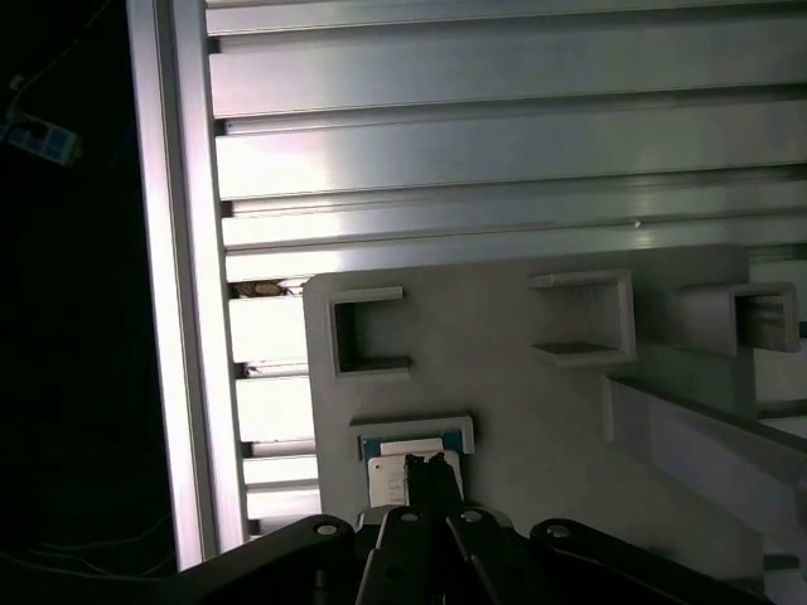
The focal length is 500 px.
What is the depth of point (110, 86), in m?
1.041
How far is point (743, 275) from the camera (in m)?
0.243
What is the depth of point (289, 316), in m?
0.246
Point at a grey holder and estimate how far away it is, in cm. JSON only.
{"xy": [589, 303], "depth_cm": 23.7}
